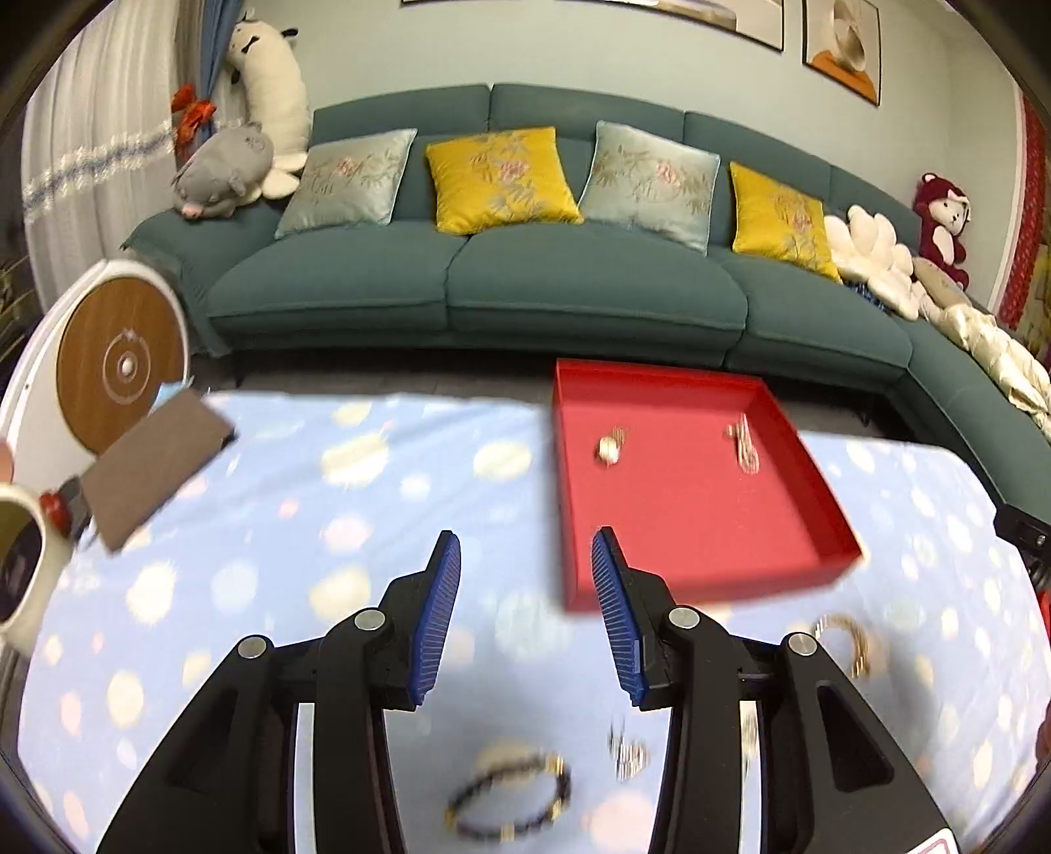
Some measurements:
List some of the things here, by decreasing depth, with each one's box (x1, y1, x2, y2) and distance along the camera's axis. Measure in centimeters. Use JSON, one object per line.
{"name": "light green pillow", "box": [579, 121, 720, 254], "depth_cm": 100.7}
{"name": "yellow pillow", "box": [730, 162, 841, 284], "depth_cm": 99.9}
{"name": "yellow pillow", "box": [426, 127, 583, 235], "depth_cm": 99.2}
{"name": "light green pillow", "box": [275, 129, 417, 239], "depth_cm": 96.9}
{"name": "green sofa", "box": [126, 84, 1051, 521], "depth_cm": 82.1}
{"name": "red box", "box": [554, 360, 862, 611], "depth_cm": 37.7}
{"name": "silver hair clip", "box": [608, 722, 650, 782], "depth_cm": 18.1}

